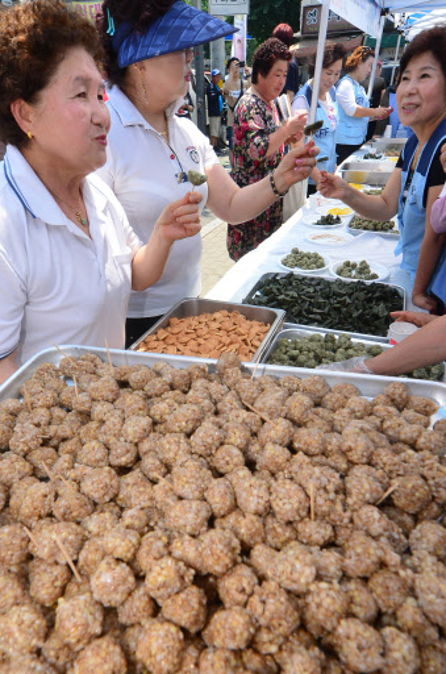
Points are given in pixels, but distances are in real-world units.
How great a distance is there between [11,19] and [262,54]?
15.3 feet

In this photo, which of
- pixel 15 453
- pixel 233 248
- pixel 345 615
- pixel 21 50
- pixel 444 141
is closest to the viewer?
pixel 345 615

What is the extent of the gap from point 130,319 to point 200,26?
1910 mm

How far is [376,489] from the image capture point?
4.24ft

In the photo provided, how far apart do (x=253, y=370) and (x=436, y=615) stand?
1221mm

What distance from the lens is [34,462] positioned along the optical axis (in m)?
1.53

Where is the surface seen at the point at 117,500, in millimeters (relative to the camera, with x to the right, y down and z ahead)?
(-341, 534, 1377)

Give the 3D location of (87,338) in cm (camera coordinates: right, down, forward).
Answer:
(-75, 2, 247)

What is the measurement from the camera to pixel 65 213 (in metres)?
2.29

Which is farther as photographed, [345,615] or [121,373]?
[121,373]

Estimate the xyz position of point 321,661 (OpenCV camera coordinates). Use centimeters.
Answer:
(24, 78, 97)

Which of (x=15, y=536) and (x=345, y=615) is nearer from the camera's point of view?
(x=345, y=615)

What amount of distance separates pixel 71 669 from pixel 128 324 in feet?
9.04

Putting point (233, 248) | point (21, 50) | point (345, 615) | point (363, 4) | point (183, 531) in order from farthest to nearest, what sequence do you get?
point (363, 4) → point (233, 248) → point (21, 50) → point (183, 531) → point (345, 615)

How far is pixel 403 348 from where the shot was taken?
6.79 feet

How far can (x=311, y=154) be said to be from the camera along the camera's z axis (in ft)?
11.6

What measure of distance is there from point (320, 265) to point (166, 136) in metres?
1.96

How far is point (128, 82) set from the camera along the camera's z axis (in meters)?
2.99

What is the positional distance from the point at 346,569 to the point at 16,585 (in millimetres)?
903

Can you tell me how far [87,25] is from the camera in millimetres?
2185

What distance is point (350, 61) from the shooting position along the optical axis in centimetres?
1012

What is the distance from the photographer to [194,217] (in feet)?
8.49

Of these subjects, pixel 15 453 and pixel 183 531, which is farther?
pixel 15 453
